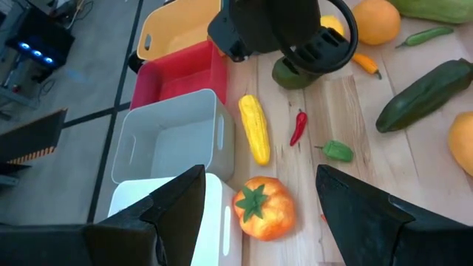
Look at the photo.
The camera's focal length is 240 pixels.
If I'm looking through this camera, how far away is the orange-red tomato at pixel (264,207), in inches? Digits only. 11.3
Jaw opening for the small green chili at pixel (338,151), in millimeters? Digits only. 26
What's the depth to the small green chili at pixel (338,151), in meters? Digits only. 0.315
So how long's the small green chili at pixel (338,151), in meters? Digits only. 0.040
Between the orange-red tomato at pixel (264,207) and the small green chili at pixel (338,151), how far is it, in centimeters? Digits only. 12.4
